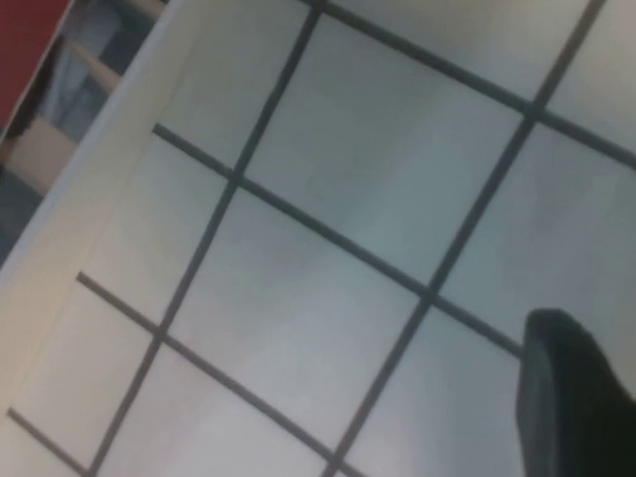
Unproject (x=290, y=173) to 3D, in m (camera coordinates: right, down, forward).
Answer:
(-0.006, -0.014, 0.157)

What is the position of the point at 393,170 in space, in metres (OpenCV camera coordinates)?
(0.015, -0.013, 0.149)

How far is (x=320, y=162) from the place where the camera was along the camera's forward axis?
154 millimetres

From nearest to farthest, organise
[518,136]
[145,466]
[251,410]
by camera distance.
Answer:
[518,136] → [251,410] → [145,466]

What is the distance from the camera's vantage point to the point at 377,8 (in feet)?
0.545

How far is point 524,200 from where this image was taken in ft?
0.460

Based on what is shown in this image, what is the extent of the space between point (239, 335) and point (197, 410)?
0.79 inches

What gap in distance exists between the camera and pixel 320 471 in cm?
16.2

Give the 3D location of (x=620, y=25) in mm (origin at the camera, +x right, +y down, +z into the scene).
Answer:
(59, -42, 149)

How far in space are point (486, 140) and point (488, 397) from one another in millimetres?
49

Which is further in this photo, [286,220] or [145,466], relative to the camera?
[145,466]

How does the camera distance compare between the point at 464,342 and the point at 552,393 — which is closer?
the point at 552,393

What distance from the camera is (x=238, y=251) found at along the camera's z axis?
16.5 centimetres

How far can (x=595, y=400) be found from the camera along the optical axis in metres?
0.088

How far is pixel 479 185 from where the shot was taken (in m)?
0.143

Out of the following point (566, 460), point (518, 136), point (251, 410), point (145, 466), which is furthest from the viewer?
point (145, 466)

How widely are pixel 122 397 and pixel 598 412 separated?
0.140 metres

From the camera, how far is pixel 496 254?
0.470 ft

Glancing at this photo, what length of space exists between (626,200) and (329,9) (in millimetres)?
77

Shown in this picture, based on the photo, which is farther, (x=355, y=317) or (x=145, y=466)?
(x=145, y=466)

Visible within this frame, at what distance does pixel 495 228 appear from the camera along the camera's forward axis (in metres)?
0.143

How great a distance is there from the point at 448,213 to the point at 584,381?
0.190 ft
